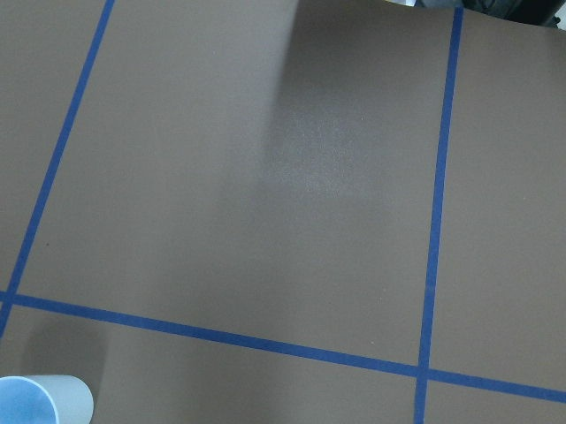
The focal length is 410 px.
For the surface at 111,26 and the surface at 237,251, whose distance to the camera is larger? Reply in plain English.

The more distant is the surface at 111,26.

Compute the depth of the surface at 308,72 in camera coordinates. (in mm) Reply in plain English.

Looks like 458 mm.

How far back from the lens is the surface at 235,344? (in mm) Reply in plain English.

Approximately 387 mm.

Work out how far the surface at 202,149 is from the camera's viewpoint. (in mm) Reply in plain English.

It's roughly 434 mm from the lens.

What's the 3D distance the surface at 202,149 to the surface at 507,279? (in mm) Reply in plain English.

The distance is about 336 mm.

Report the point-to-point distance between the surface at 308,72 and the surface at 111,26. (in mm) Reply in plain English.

Close to 234 mm.

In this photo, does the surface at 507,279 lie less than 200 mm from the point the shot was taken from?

no

